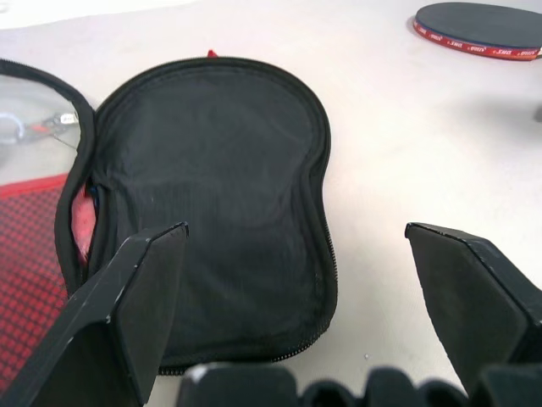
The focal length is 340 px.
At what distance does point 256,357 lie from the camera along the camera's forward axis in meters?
0.136

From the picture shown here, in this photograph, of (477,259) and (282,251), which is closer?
(477,259)

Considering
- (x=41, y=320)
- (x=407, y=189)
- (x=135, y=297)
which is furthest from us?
(x=407, y=189)

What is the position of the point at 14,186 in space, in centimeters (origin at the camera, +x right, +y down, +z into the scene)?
(-14.4, -1.1, 18.3)

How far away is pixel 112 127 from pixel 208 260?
0.485 feet

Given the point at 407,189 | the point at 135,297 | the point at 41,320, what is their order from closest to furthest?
1. the point at 135,297
2. the point at 41,320
3. the point at 407,189

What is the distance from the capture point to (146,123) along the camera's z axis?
252 millimetres

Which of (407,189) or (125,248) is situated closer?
(125,248)

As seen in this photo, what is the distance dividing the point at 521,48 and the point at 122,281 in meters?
0.425

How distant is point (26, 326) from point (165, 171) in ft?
0.368

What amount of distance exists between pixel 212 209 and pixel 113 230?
0.178 feet

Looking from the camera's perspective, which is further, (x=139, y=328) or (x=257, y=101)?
(x=257, y=101)

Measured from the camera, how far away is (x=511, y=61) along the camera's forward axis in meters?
0.334

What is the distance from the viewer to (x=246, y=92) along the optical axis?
282 mm

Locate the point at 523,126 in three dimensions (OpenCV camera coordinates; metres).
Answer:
(0.197, -0.063, 0.258)

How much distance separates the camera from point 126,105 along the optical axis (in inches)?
10.53

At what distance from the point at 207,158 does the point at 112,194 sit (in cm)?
6.5

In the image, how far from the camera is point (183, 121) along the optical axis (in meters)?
0.254

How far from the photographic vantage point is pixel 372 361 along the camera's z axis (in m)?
0.139

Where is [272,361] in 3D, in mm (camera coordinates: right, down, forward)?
(0, 70, 150)

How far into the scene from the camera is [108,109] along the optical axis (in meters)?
0.255

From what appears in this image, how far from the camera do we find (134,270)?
6.7 cm

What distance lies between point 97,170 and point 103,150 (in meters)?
0.028
